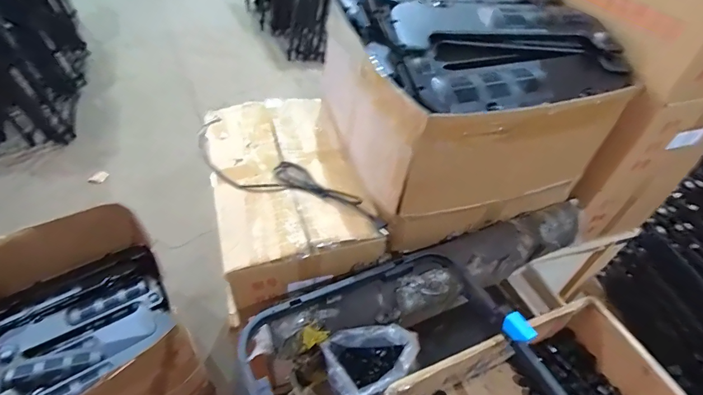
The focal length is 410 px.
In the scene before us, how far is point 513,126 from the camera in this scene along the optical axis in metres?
0.773

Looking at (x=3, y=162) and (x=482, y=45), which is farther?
(x=3, y=162)

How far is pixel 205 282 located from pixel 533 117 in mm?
1593

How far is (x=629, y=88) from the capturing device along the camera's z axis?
0.845 metres

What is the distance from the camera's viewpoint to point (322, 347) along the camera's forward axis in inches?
32.26

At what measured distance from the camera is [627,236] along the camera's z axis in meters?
1.321

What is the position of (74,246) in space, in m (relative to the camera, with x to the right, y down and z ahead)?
(-0.985, 0.174, 1.454)

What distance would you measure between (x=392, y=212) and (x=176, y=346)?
78.7cm

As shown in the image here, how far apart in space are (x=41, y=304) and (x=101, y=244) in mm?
259

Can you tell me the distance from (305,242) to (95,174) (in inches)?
74.44

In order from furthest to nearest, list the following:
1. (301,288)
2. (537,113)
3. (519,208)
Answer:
(519,208), (301,288), (537,113)

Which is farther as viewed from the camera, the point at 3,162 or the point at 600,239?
the point at 3,162

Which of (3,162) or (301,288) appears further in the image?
(3,162)

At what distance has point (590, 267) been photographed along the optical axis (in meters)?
1.442

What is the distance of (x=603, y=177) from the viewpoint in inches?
40.26

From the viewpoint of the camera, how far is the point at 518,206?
1034mm

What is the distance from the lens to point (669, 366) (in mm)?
1532

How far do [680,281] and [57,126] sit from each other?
314.4cm

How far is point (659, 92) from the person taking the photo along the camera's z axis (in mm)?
855

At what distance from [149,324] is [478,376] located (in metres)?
1.027

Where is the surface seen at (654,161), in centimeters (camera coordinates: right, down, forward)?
(75.8, -8.9, 102.4)

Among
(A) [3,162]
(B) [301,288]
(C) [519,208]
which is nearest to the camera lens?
(B) [301,288]

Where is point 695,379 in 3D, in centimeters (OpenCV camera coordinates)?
(116.6, 61.6, 138.8)
